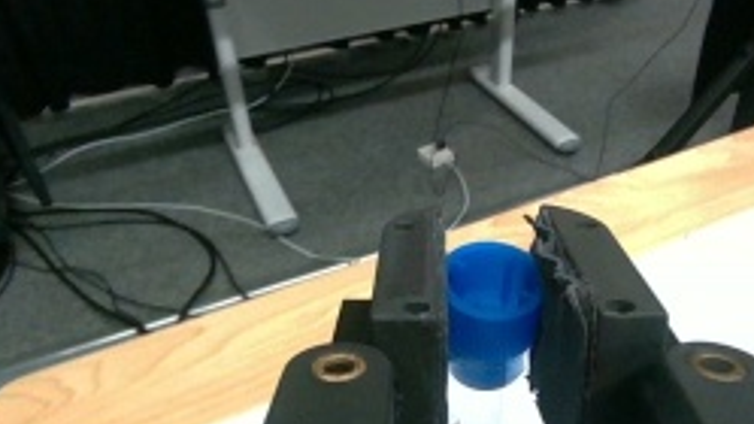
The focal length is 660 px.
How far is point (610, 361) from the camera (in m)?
0.07
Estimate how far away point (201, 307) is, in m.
1.25
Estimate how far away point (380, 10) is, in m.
1.67
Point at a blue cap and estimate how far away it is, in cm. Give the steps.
Location: (495, 286)
Edges: (495, 243), (495, 386)
Apparent size = 386 - 243 = 143 px
Real size ≈ 2.1 cm
Distance = focal length × real size / apparent size = 660 × 2.1 / 143 = 9.7 cm
